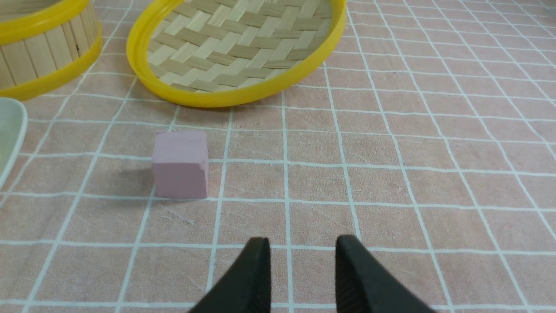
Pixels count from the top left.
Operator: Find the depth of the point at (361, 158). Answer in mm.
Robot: 317 millimeters
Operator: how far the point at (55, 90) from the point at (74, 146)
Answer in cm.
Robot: 9.0 centimeters
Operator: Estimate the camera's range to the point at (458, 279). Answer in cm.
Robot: 24.0 centimeters
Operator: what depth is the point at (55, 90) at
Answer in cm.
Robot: 36.3 centimeters
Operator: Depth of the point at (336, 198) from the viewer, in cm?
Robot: 28.4 centimeters
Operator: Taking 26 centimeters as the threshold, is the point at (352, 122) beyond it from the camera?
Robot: Yes
